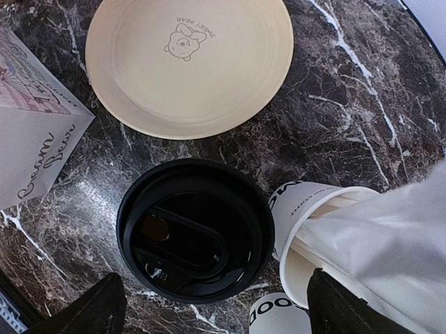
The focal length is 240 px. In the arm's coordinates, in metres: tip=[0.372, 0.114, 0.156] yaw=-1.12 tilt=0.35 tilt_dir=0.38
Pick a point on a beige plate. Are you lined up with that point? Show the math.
Beige plate: pixel (188, 63)
Spot straight below the gripper: (216, 266)
Offset right in the picture ~ -0.024 m
Offset up in the picture ~ 0.141 m
Picture right, in the arm's axes = (cos(yaw), sin(yaw)) = (cos(-1.12), sin(-1.12)) = (0.436, -0.900)
Picture up, in the arm's axes = (-sin(yaw), cos(yaw)) = (0.900, 0.436)
Move = offset right * picture right + offset up * picture up = -0.024 * (0.436, -0.900) + 0.141 * (0.900, 0.436) = (0.116, 0.083) m
Goal = tip + move = (0.372, 0.114) + (0.116, 0.083) = (0.488, 0.197) m
Length of the move = sqrt(0.116**2 + 0.083**2) = 0.143 m
Lined up (within 0.02 m)? 0.143 >= 0.02, so no
